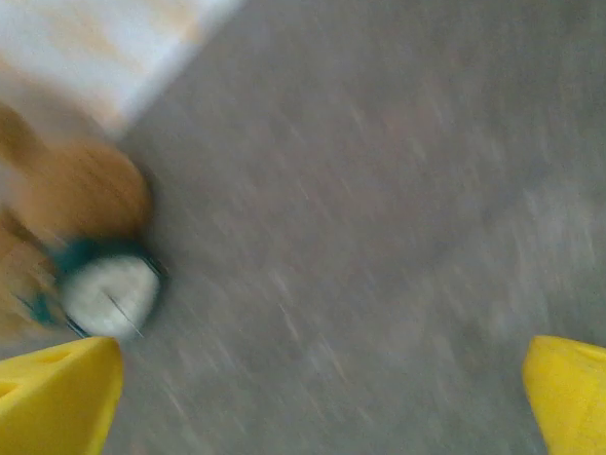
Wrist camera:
In a right-to-left scan of the image, is the alarm clock at [107, 296] met after or before the midpoint?
A) before
B) after
B) after
If y coordinates were measured upward from the bottom edge of the photo, which of the teddy bear at [76, 193] or the alarm clock at [107, 296] would have the larger y?
A) the alarm clock
B) the teddy bear
B) the teddy bear
If the items were numbered upward starting from the bottom of the picture, which of the teddy bear at [76, 193] or the alarm clock at [107, 296] gets the smaller number?
A) the teddy bear
B) the alarm clock
B) the alarm clock
